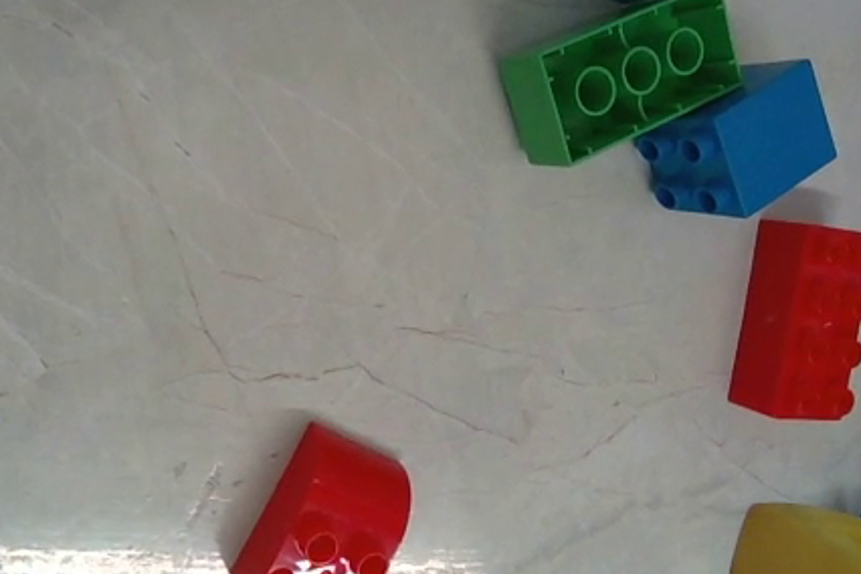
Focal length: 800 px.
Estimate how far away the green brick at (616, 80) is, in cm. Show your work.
Real size ~ 6.7 cm
Edges: (514, 119), (730, 37)
Size in pixels = sqrt((730 - 514)**2 + (119 - 37)**2) = 231 px
Depth = focal length * real size / size in pixels = 800 * 6.7 / 231 = 23.2 cm
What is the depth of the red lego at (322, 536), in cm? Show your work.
Real size ~ 3.5 cm
Edges: (265, 508), (386, 568)
Size in pixels = sqrt((386 - 265)**2 + (568 - 508)**2) = 135 px
Depth = focal length * real size / size in pixels = 800 * 3.5 / 135 = 20.7 cm
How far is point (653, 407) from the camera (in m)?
0.259
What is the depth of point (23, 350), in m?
0.190
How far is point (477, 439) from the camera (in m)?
0.238
